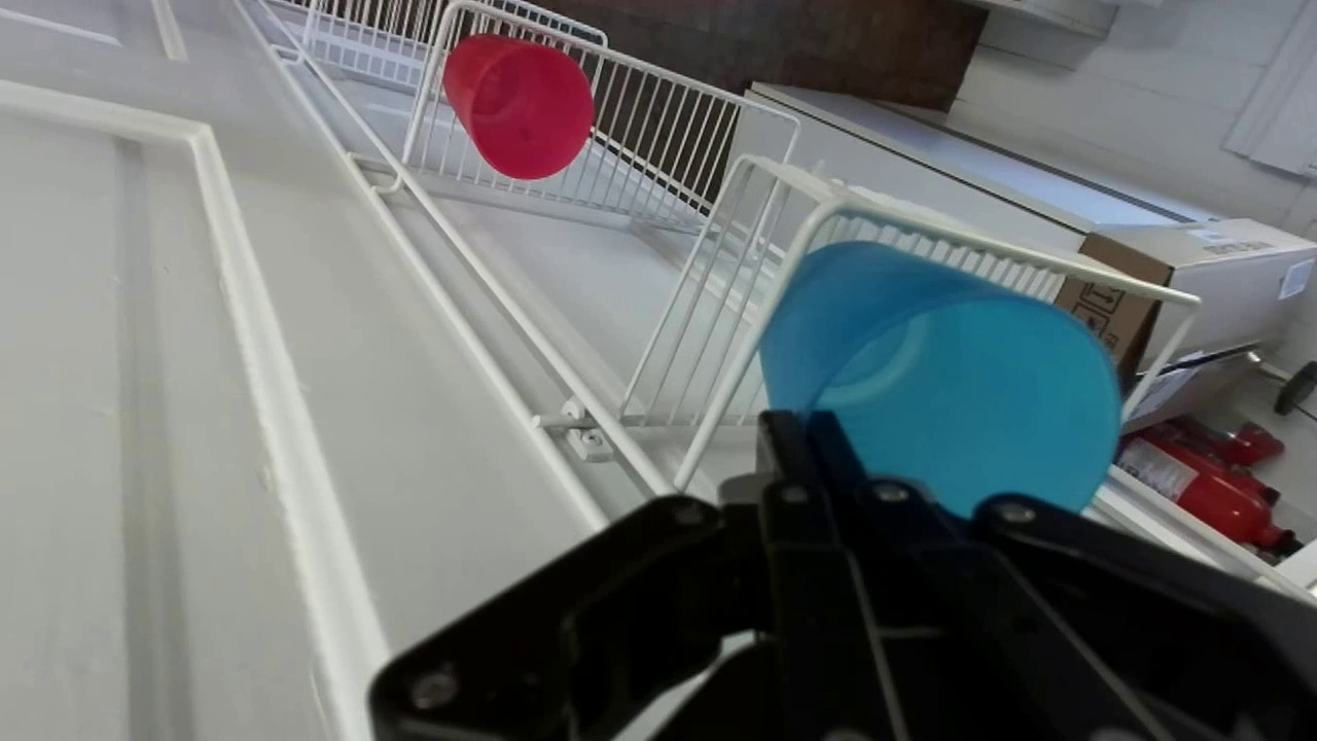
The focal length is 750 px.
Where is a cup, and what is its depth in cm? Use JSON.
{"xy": [979, 390], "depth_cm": 19.7}
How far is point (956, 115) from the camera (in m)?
1.90
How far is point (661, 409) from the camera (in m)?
0.32
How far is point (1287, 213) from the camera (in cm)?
138.2
